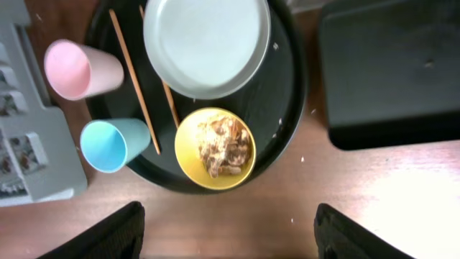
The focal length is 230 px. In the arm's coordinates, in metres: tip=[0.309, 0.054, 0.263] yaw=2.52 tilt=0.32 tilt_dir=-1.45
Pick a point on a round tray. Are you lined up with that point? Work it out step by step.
Round tray: at (267, 103)
Spot straight below the gripper: (267, 118)
Gap right in the picture ≈ -0.001 m
Gap up in the picture ≈ 0.022 m
Picture right, in the arm's axes = (cos(yaw), sin(yaw)) = (cos(2.52), sin(2.52)) = (-0.813, 0.582)
Picture up, in the arm's axes = (-sin(yaw), cos(yaw)) = (-0.582, -0.813)
Move = gap right × picture right + gap up × picture up = -0.001 × (-0.813, 0.582) + 0.022 × (-0.582, -0.813) = (-0.012, -0.018) m
New position = tip + move = (0.309, 0.054) + (-0.012, -0.018) = (0.297, 0.036) m
Distance to move = √((-0.012)² + (-0.018)²) = 0.022 m
Lined up (within 0.02 m)? 0.022 ≥ 0.02, so no
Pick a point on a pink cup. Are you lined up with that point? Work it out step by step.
Pink cup: at (83, 70)
Spot straight below the gripper: (267, 118)
Gap right in the picture ≈ -0.279 m
Gap up in the picture ≈ 0.071 m
Picture right, in the arm's axes = (cos(yaw), sin(yaw)) = (cos(2.52), sin(2.52)) = (-0.813, 0.582)
Picture up, in the arm's axes = (-sin(yaw), cos(yaw)) = (-0.582, -0.813)
Move = gap right × picture right + gap up × picture up = -0.279 × (-0.813, 0.582) + 0.071 × (-0.582, -0.813) = (0.186, -0.220) m
New position = tip + move = (0.309, 0.054) + (0.186, -0.220) = (0.495, -0.166) m
Distance to move = √(0.186² + (-0.220)²) = 0.288 m
Lined up (within 0.02 m)? 0.288 ≥ 0.02, so no
